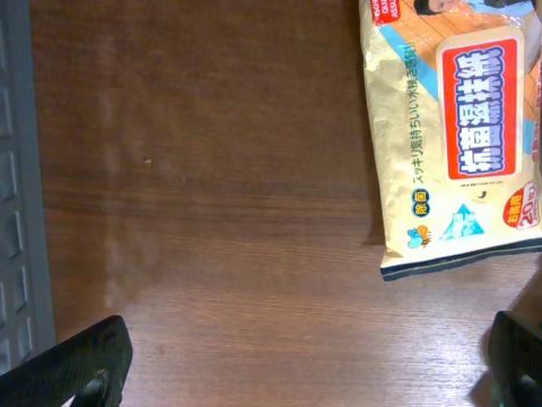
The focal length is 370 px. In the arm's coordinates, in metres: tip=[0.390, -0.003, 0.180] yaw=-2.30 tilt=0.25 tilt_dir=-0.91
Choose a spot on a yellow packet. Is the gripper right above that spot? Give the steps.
Yellow packet: at (451, 50)
Going straight down, the gripper lands at: (299, 196)
Error right in the picture ≈ 0.095 m
Error up in the picture ≈ 0.101 m
Picture right, in the arm's axes = (cos(yaw), sin(yaw)) = (cos(-2.30), sin(-2.30)) = (-0.666, -0.746)
Picture up, in the arm's axes = (-sin(yaw), cos(yaw)) = (0.746, -0.666)
Move = error right × picture right + error up × picture up = 0.095 × (-0.666, -0.746) + 0.101 × (0.746, -0.666) = (0.012, -0.138) m
Goal = tip + move = (0.390, -0.003) + (0.012, -0.138) = (0.402, -0.141) m
Distance to move = √(0.012² + (-0.138)²) = 0.139 m
Lined up (within 0.02 m)? 0.139 ≥ 0.02, so no
